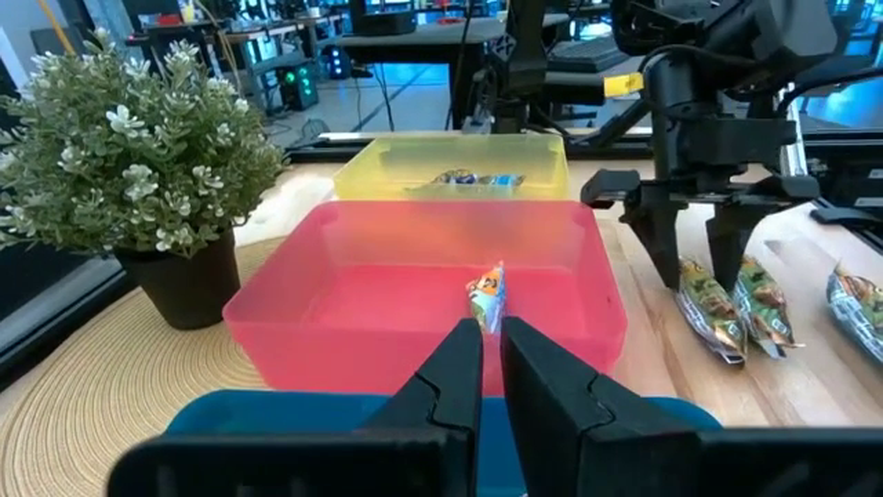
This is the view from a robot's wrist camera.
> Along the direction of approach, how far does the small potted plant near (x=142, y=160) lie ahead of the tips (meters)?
0.204 meters
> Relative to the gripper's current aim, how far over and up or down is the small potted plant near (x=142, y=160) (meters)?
0.214 meters left, 0.012 meters up
